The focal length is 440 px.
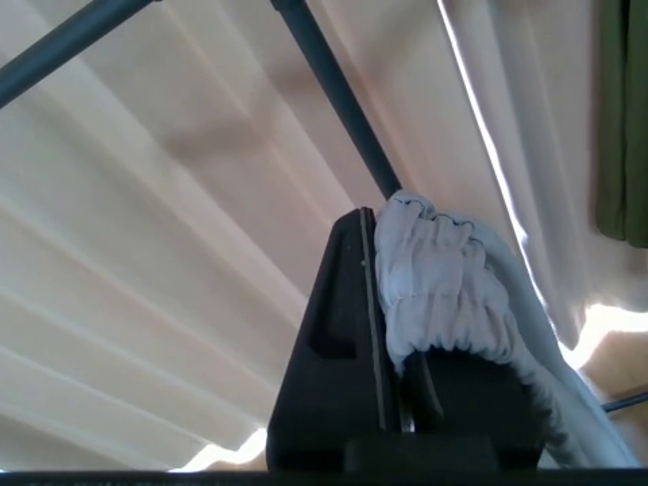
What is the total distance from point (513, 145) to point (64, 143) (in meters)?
0.629

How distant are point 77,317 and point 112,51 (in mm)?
522

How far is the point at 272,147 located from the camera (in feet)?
2.192

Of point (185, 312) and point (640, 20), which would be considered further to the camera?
point (185, 312)

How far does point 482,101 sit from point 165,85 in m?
0.416

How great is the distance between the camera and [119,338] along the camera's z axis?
889mm

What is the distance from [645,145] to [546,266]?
0.347 meters

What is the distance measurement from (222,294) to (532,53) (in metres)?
0.663

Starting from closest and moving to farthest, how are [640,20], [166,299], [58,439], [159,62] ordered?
[640,20] → [159,62] → [166,299] → [58,439]

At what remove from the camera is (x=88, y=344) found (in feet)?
2.901

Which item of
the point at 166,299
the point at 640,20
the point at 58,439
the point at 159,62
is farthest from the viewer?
the point at 58,439

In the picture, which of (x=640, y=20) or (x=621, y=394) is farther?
(x=621, y=394)

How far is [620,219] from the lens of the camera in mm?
705

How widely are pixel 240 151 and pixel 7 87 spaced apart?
0.351 m

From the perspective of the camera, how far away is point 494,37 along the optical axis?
51.6 cm

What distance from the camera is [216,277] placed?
825 mm

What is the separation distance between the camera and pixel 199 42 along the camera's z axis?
0.552 metres

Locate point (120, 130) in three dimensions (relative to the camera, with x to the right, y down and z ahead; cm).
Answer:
(-26.8, -14.9, 59.1)

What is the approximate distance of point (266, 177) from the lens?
27.26 inches

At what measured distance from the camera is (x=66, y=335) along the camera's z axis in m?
0.856

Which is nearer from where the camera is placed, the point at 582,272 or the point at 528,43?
the point at 528,43

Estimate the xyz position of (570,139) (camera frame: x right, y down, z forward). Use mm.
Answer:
(395, -166, 685)

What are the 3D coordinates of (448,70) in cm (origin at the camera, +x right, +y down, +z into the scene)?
(16.3, -22.4, 56.6)
